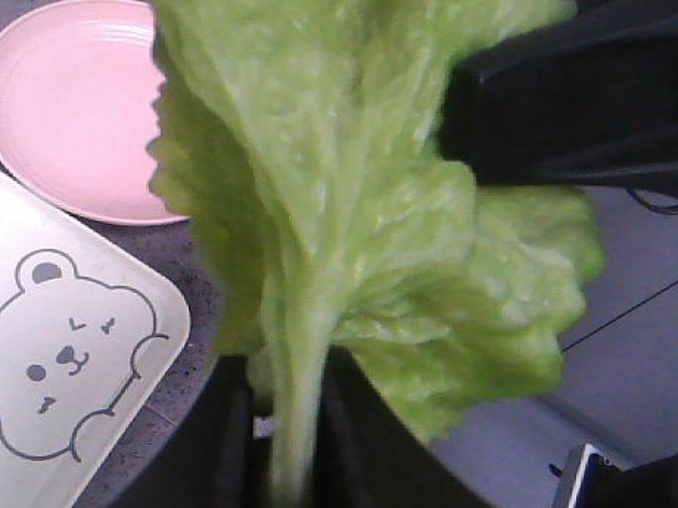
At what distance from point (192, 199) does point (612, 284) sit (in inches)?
44.61

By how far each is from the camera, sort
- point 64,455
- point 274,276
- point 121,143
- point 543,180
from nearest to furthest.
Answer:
1. point 274,276
2. point 543,180
3. point 64,455
4. point 121,143

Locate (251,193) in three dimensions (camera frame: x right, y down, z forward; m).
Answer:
(-0.014, -0.010, 0.116)

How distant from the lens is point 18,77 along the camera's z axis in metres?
0.48

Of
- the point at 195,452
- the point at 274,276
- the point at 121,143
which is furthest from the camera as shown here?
the point at 121,143

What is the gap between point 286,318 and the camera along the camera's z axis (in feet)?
0.33

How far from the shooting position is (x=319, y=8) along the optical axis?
0.12m

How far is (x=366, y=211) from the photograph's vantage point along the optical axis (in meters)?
0.11

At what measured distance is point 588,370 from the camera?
1349 mm

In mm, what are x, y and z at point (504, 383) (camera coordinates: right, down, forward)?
(30, 23, 137)

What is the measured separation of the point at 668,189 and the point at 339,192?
0.280ft

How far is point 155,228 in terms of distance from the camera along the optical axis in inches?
18.75

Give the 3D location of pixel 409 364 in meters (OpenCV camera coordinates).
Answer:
(0.012, 0.020, 0.133)

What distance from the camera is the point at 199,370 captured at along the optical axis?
1.445ft

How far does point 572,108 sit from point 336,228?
2.44 inches

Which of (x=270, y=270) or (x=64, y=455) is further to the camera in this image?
(x=64, y=455)

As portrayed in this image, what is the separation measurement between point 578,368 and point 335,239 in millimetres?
1338

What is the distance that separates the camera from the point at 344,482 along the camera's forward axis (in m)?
0.09

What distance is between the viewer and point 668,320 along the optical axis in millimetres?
1178

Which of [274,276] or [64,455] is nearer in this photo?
[274,276]

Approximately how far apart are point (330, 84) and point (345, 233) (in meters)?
0.03

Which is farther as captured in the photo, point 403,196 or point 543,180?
point 543,180

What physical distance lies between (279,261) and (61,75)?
0.46m
